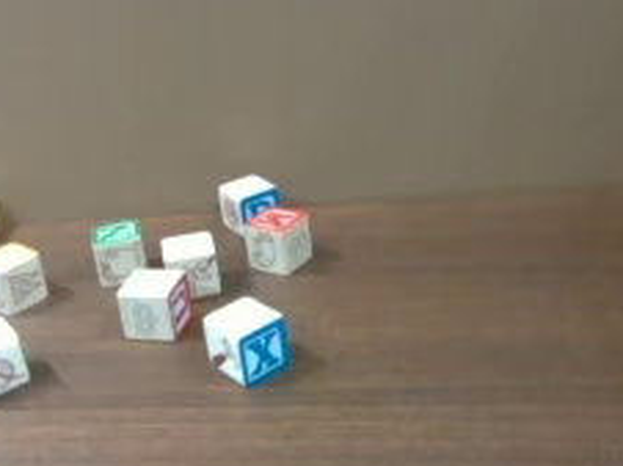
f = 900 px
Q1. How wide does the hand have to open to take the cube seen at (243,326)? Roughly is fine.
A1. 4 centimetres

Q2. What's the depth to the cube seen at (243,326)? Roughly is fine.
A2. 45 centimetres

